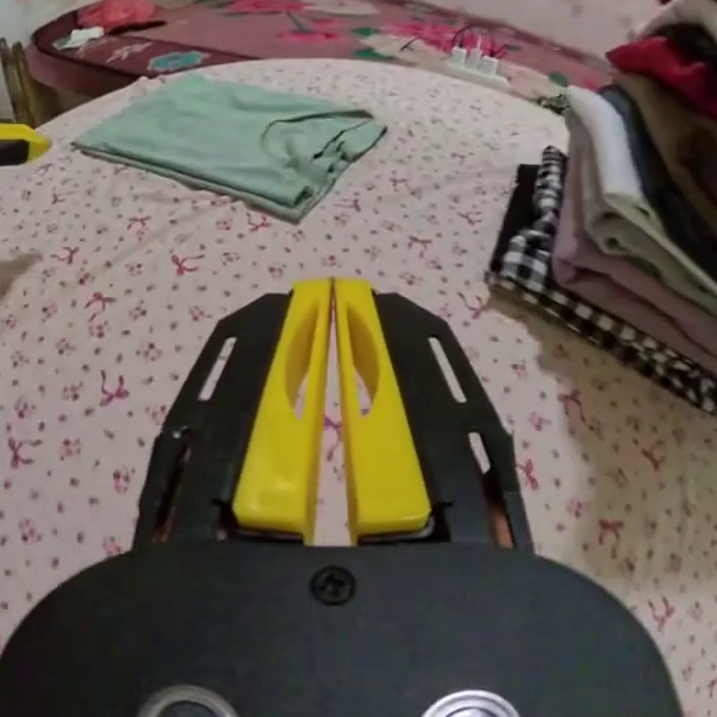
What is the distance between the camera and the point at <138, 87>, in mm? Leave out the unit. 508
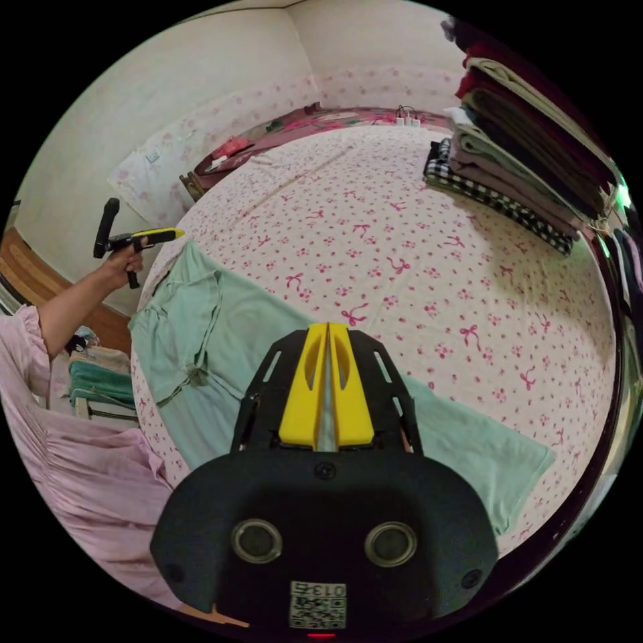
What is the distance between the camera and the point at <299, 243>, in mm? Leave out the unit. 274
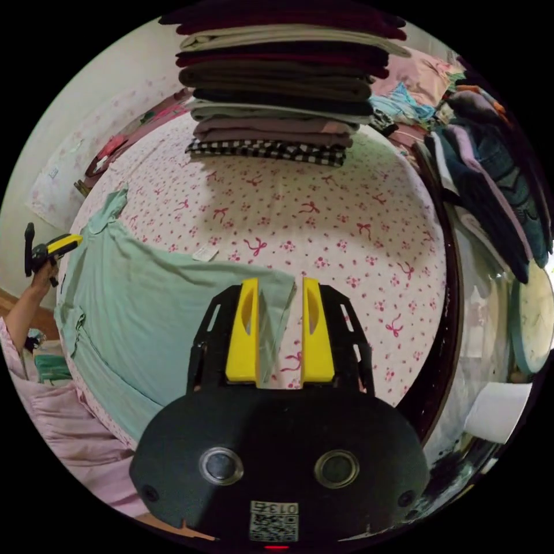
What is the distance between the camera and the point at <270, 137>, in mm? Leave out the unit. 236
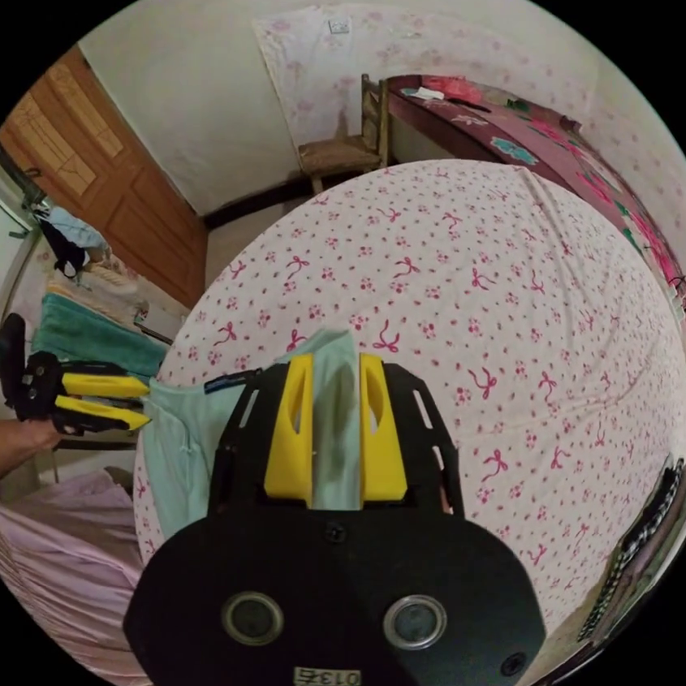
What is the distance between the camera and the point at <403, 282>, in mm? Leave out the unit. 221
